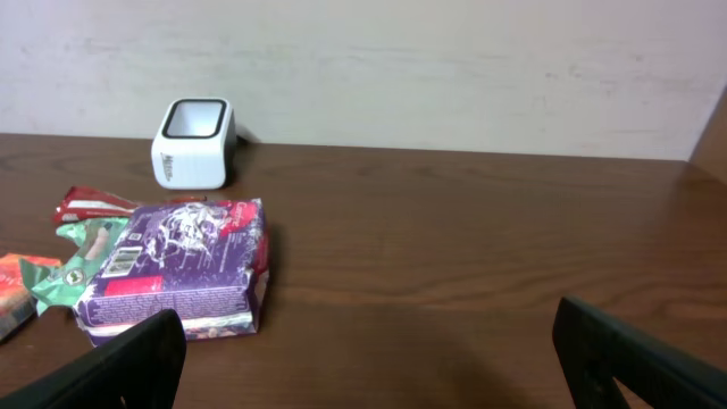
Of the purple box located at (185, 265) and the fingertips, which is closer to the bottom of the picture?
The fingertips are nearer the bottom of the picture than the purple box located at (185, 265).
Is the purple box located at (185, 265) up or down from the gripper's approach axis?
Move down.
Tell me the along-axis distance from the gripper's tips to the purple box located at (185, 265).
Roughly 153 millimeters ahead of the tips.
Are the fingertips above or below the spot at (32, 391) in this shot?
The fingertips appear above the spot at (32, 391) in the shot.
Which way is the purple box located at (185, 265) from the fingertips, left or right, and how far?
About 129 millimeters left, I think.
